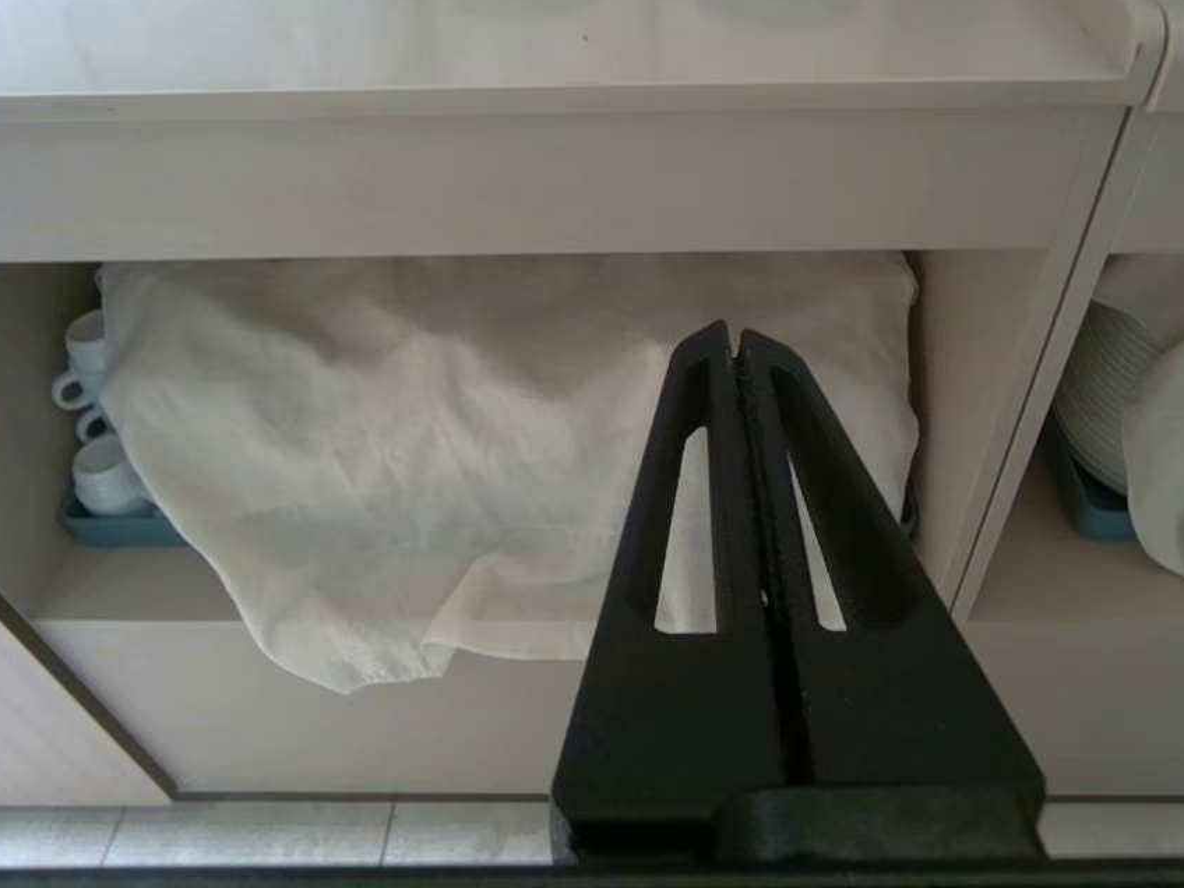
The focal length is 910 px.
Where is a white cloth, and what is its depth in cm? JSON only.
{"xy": [384, 411], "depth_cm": 76.6}
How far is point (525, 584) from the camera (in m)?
0.808
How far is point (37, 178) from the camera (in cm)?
49.3
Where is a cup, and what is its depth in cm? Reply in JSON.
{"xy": [105, 481], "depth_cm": 83.3}
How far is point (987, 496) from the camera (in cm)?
68.4
